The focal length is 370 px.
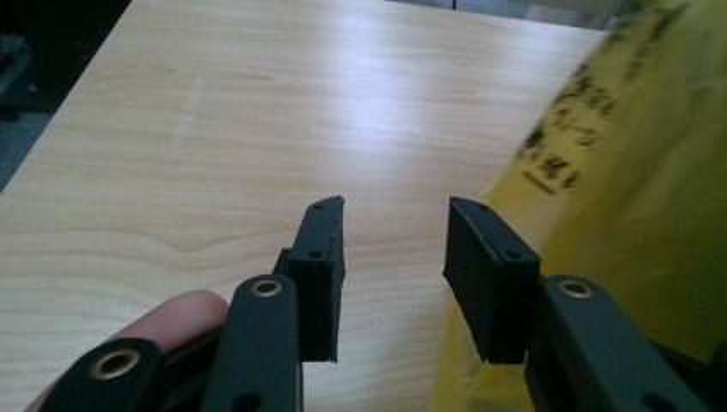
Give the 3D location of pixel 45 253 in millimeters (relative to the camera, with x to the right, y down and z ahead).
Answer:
(-143, 21, 166)

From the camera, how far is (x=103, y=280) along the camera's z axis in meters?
0.163

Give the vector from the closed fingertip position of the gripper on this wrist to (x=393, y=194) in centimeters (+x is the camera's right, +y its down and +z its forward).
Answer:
(0.9, -1.5, 11.6)

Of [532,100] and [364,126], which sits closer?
[364,126]

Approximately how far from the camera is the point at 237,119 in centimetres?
25.0

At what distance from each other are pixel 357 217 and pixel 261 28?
232mm

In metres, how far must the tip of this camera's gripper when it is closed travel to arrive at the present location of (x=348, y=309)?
0.076

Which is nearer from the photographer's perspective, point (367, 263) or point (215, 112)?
point (367, 263)

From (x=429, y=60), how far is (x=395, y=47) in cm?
3.7

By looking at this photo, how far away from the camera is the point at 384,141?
0.263 metres

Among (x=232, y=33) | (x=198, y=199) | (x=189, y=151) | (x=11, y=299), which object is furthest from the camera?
(x=232, y=33)

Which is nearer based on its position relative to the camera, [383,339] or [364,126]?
[383,339]

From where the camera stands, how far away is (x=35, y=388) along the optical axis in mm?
134

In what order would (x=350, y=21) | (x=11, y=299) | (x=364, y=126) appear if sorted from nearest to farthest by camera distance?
(x=11, y=299), (x=364, y=126), (x=350, y=21)

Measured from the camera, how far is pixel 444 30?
0.413m

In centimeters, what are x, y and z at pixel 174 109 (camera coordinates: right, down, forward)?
(-12.6, -6.5, 24.6)

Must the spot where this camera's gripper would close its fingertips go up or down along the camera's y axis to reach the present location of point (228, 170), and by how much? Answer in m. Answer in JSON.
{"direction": "up", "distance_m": 0.028}

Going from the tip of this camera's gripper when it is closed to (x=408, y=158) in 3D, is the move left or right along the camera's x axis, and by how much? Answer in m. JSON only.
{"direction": "right", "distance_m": 0.021}

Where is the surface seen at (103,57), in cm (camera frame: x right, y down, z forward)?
(-19.0, -10.9, 27.0)

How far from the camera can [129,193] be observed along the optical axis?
196 mm

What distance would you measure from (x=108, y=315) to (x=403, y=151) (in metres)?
0.189

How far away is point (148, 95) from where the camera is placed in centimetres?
25.1

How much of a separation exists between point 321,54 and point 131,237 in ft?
0.735

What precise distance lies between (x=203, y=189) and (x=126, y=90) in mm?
109

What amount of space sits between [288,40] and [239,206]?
0.199 metres

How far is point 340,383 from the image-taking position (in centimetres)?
15.3

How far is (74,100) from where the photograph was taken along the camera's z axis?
0.235 m
